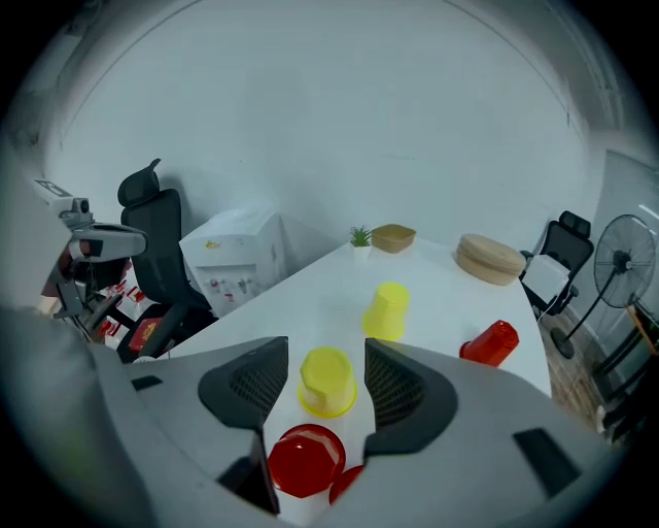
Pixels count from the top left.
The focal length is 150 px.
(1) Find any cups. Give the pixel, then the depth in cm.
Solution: <327, 381>, 11.7 cm
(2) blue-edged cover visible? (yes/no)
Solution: No
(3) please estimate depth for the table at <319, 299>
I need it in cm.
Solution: 31.2 cm
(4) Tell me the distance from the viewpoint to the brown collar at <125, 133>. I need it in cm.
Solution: I don't see a brown collar.
